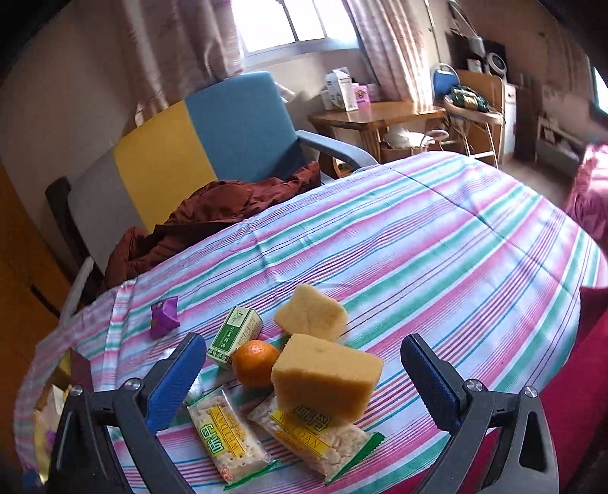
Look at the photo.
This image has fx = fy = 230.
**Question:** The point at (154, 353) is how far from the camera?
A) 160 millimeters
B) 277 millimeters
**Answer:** B)

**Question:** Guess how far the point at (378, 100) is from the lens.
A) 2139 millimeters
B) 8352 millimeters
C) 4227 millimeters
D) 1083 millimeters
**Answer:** D)

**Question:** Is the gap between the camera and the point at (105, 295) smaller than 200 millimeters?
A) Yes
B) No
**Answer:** B)

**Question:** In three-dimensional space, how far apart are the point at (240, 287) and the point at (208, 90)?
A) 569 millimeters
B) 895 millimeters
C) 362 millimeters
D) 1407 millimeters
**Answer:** B)

